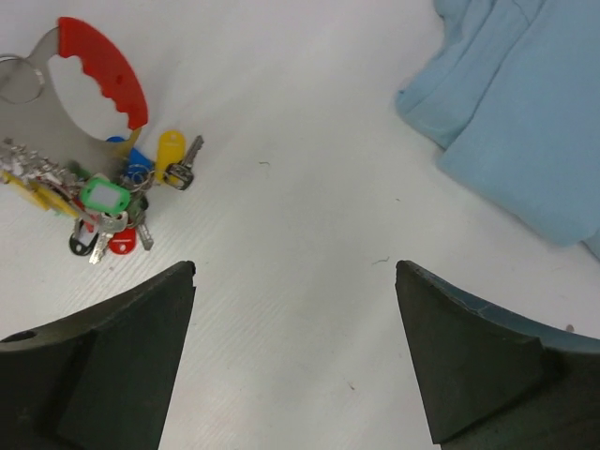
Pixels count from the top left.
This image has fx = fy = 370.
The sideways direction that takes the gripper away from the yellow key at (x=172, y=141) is right.
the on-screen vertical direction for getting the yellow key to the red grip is up
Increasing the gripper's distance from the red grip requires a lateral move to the right.
